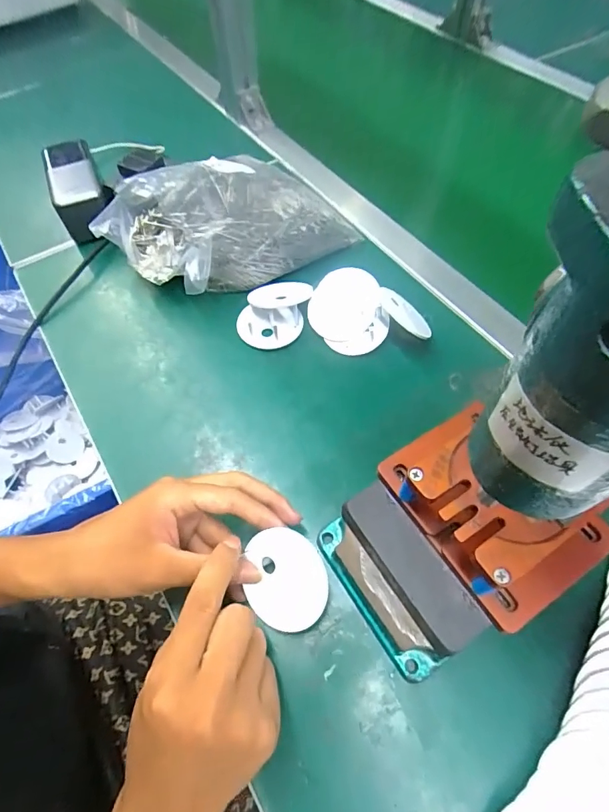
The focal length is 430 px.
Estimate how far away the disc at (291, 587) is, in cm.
27.7
